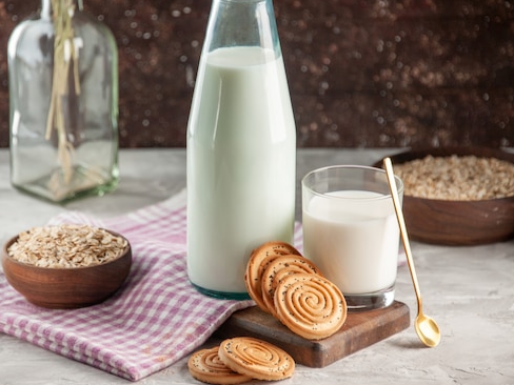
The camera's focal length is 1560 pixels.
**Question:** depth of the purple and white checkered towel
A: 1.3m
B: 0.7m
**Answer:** A: 1.3m

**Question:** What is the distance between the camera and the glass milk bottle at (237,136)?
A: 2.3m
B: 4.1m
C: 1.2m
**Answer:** C: 1.2m

